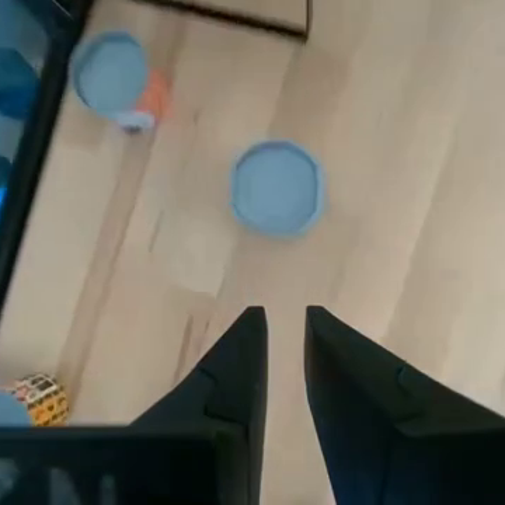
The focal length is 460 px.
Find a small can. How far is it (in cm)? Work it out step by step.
Pixel: (119, 86)
Endpoints: (89, 105), (148, 63)
Size in pixels = sqrt((148 - 89)**2 + (105 - 63)**2) = 72 px
Actual size ~ 5.6 cm
Distance from the camera = focal length * actual size / size in pixels = 460 * 5.6 / 72 = 35.8 cm
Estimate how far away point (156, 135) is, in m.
0.393
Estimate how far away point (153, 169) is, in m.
0.394
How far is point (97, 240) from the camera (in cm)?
40.2
